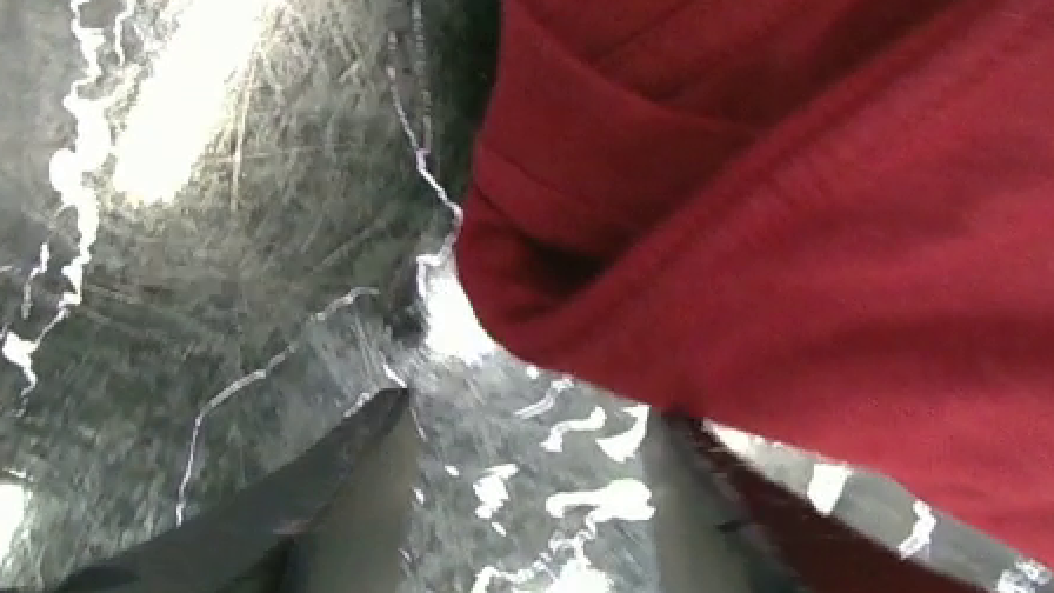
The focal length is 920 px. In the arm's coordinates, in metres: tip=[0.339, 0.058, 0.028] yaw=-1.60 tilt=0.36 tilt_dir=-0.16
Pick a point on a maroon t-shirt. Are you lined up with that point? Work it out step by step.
Maroon t-shirt: pixel (885, 147)
Spot straight below the gripper: (527, 367)
Gap right in the picture ~ 0.052 m
Gap up in the picture ~ 0.045 m
Picture right, in the arm's axes = (cos(yaw), sin(yaw)) = (cos(-1.60), sin(-1.60)) = (-0.029, -1.000)
Picture up, in the arm's axes = (-sin(yaw), cos(yaw)) = (1.000, -0.029)
Move = gap right * picture right + gap up * picture up = 0.052 * (-0.029, -1.000) + 0.045 * (1.000, -0.029) = (0.043, -0.053) m
New position = tip + move = (0.339, 0.058) + (0.043, -0.053) = (0.382, 0.005) m
Distance to move = sqrt(0.043**2 + (-0.053)**2) = 0.068 m
Lined up (within 0.02 m)? 0.068 >= 0.02, so no
